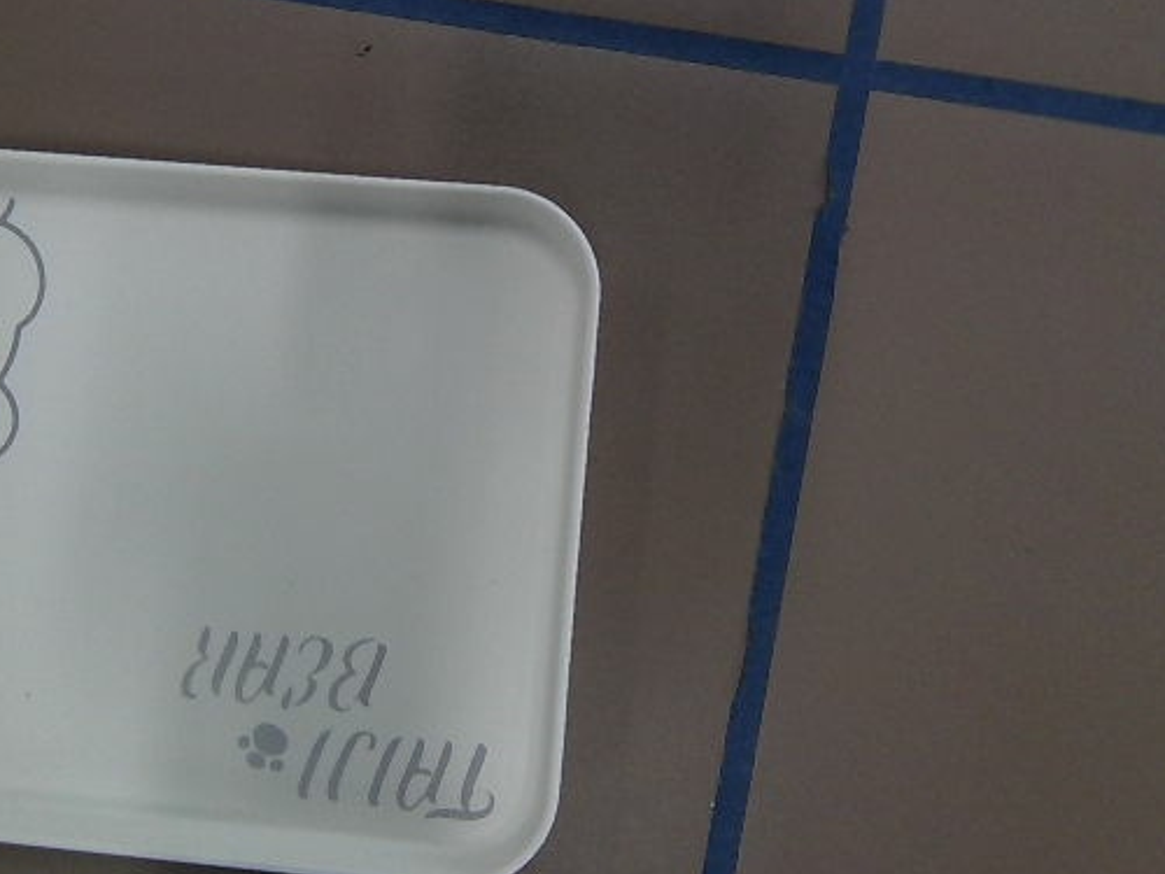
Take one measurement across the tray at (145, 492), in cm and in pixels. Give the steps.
True size ≈ 22.6 cm
Opposite edges: (103, 852), (154, 164)
Size in the image = √((154 - 103)² + (852 - 164)²) = 690 px
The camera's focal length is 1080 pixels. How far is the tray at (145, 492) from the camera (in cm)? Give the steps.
Distance = focal length · true size / size in the image = 1080 · 22.6 / 690 = 35.4 cm
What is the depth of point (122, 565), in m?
0.357
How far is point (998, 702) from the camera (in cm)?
34.5
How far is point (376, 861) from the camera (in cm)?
34.8
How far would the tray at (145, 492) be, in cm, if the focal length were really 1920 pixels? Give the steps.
Distance = focal length · true size / size in the image = 1920 · 22.6 / 690 = 62.9 cm
